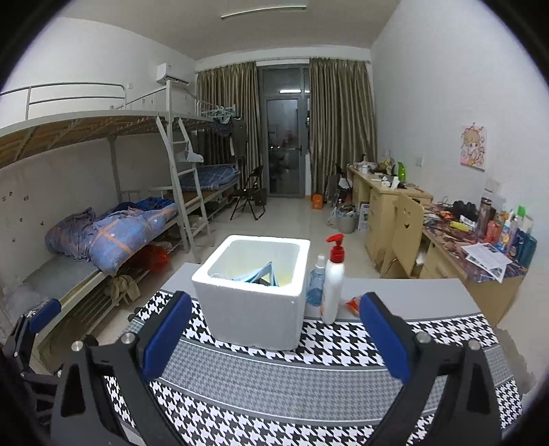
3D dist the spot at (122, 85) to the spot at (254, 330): 3.18m
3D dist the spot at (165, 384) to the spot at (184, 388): 0.04m
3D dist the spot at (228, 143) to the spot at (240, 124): 0.53m
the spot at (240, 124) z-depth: 3.23m
